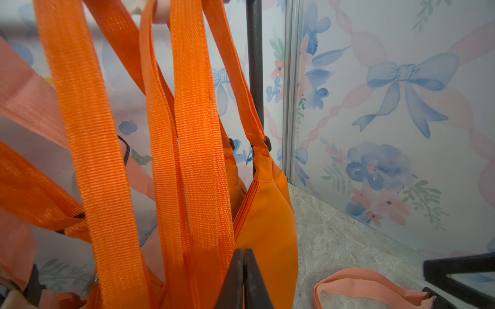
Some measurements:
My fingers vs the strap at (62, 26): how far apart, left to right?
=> 8.5 centimetres to the left
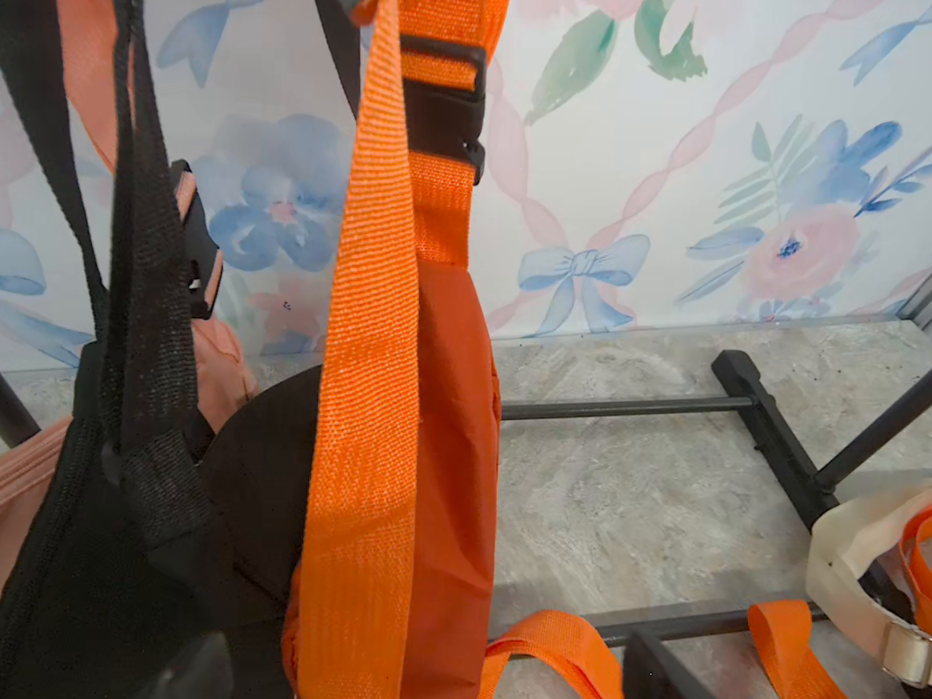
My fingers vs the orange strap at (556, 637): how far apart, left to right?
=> 7.9 centimetres to the right
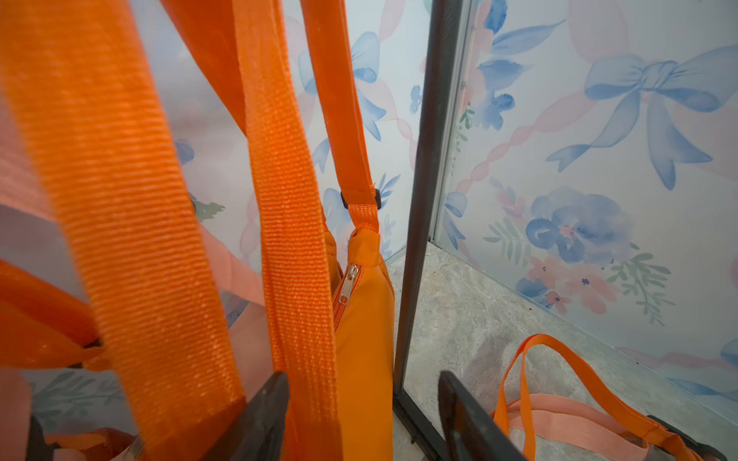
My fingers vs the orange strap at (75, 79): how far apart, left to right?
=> 5.7 centimetres to the left
